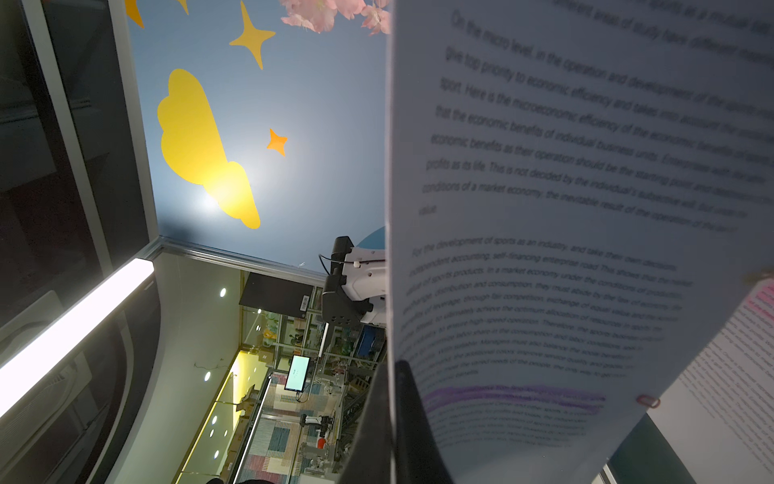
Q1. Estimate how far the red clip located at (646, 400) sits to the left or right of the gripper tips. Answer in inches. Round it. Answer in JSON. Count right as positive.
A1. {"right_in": 5}

